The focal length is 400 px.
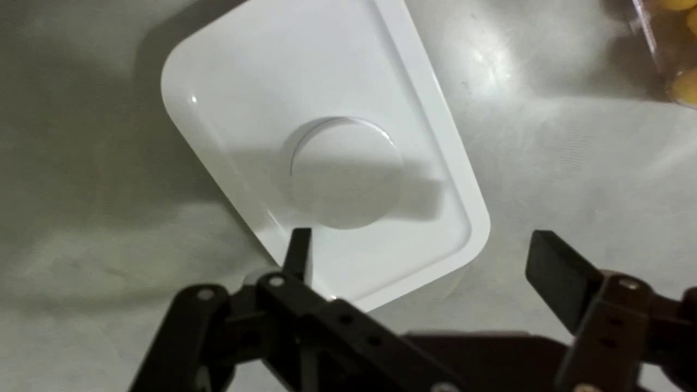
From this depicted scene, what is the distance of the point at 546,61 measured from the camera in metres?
0.204

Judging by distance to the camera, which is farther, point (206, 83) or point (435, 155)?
point (435, 155)

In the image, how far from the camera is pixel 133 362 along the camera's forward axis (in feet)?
0.860

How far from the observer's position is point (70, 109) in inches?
7.43

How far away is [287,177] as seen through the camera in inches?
7.29

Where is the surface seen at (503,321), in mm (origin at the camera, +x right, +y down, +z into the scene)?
(109, 87, 283)

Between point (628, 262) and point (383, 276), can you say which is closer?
point (383, 276)

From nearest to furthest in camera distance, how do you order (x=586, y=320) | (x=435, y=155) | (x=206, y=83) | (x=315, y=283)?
1. (x=586, y=320)
2. (x=206, y=83)
3. (x=435, y=155)
4. (x=315, y=283)

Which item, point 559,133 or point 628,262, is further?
point 628,262

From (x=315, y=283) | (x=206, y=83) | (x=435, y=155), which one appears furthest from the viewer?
(x=315, y=283)

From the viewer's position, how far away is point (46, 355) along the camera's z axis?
25.1 cm

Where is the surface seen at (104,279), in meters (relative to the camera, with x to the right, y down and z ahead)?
(-0.142, 0.047, 0.232)

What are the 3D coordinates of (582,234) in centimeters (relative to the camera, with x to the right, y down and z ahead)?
(15.1, 2.3, 25.7)

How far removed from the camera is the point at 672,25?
0.657 feet

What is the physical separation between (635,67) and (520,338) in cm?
19.0

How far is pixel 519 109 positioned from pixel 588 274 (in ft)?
0.378

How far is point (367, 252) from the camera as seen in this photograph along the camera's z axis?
8.18 inches

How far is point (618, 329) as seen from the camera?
89 mm

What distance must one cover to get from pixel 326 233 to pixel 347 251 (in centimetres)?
1.6

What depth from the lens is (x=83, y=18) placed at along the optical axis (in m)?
0.173

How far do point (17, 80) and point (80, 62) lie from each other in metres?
0.030

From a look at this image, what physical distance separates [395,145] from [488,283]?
136mm

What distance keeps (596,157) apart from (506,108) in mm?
68
